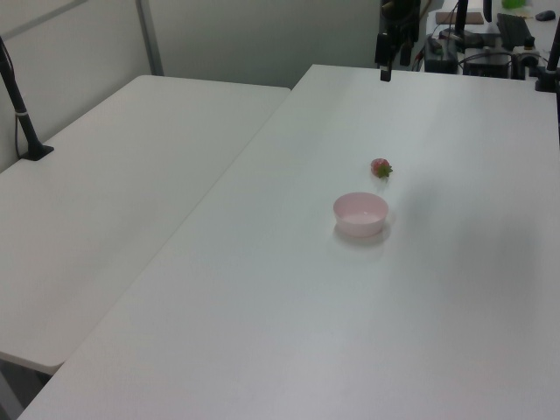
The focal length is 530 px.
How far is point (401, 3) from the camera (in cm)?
101.5
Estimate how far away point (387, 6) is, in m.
1.033
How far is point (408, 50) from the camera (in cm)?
114.2
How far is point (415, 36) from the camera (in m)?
1.134
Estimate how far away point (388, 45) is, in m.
1.037
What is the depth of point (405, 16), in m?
1.029
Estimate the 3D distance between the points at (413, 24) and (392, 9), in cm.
10.7
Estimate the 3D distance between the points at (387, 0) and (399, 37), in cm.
7.7
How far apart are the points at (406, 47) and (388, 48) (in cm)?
11.7
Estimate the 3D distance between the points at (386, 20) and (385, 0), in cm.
3.7
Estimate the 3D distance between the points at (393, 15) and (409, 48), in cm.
12.4
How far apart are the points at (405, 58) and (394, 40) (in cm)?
10.4
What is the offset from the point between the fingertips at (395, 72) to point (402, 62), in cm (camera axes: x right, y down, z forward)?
2.3, -2.8, 2.5
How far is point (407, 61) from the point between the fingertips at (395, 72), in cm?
4.5
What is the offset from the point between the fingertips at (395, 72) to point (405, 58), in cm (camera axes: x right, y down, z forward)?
2.6, -3.4, 1.6
